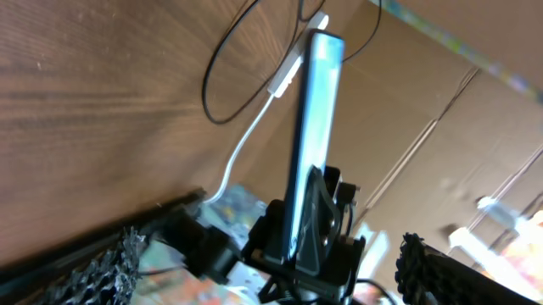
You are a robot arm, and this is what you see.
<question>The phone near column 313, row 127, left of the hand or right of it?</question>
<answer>Right for the phone near column 313, row 127.</answer>
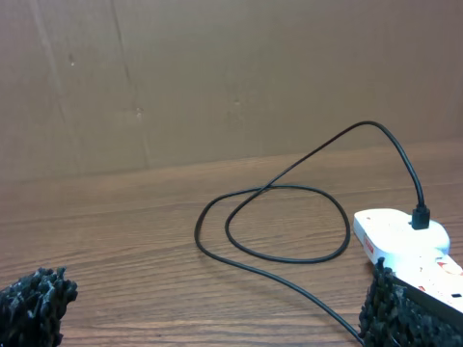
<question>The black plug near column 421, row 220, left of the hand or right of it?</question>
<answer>Right for the black plug near column 421, row 220.</answer>
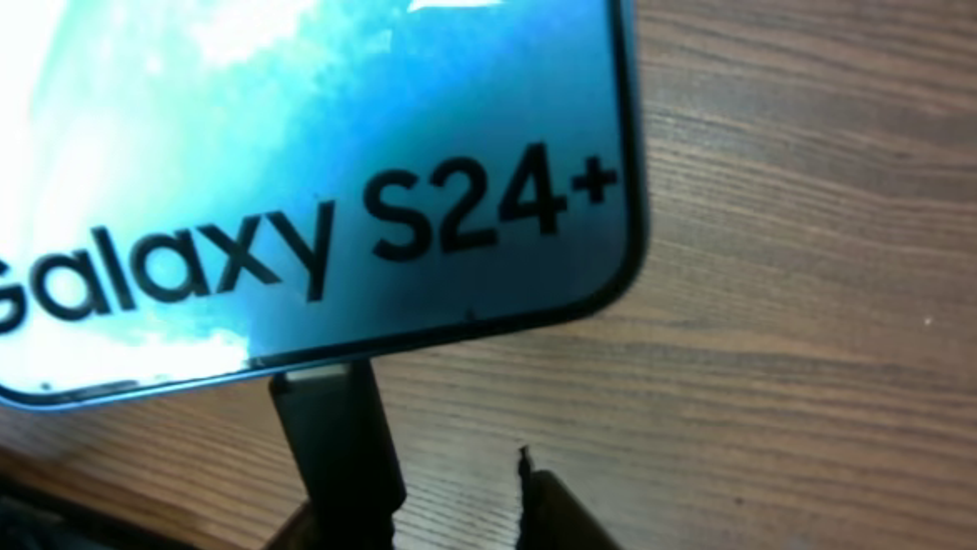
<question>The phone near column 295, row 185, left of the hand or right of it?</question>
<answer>Left for the phone near column 295, row 185.</answer>
